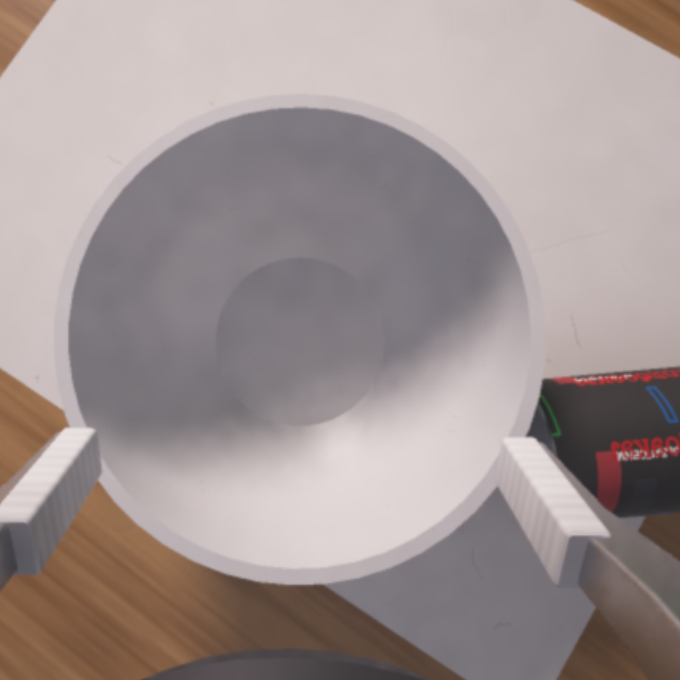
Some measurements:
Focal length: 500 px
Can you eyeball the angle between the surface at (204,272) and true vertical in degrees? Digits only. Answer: 49
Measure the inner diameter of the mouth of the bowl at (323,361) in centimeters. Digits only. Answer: 14.4
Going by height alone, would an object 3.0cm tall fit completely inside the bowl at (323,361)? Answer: Yes
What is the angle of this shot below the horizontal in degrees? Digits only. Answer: 85
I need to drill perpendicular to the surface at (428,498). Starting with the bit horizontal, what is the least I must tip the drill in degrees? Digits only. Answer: 8
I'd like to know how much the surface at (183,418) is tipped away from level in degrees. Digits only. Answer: 47
